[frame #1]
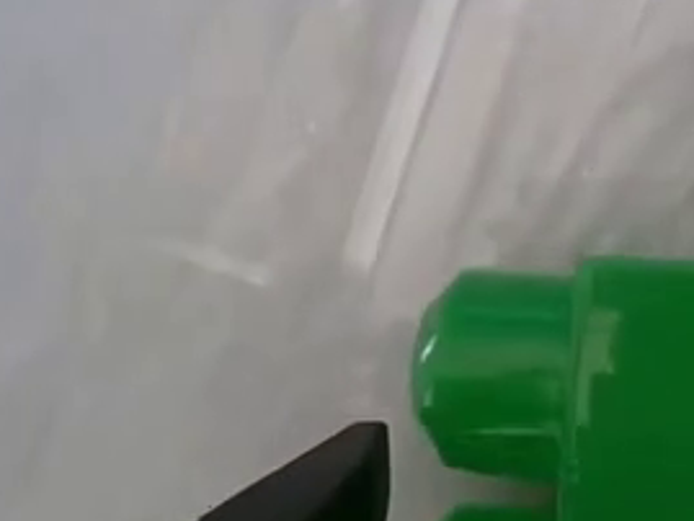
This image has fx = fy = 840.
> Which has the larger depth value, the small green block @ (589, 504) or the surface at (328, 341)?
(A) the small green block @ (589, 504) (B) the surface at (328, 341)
B
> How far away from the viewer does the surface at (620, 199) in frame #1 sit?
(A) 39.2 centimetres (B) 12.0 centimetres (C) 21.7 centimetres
B
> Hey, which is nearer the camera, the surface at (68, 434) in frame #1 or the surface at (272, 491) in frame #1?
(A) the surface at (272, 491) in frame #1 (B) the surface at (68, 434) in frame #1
A
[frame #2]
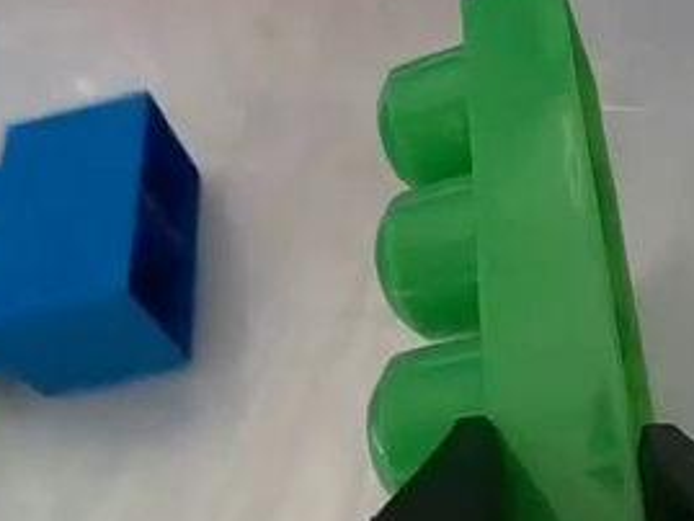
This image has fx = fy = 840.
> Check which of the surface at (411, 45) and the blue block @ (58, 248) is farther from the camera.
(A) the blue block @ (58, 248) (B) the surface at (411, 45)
B
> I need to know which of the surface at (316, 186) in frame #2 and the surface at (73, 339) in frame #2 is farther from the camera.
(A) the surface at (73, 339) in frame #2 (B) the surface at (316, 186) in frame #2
B
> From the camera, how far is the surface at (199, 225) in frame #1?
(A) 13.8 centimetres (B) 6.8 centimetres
A
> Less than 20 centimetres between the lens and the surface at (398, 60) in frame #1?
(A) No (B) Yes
B
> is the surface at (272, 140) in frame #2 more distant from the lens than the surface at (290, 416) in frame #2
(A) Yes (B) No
A
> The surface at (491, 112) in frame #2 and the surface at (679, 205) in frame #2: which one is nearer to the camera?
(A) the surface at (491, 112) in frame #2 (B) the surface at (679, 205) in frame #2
A
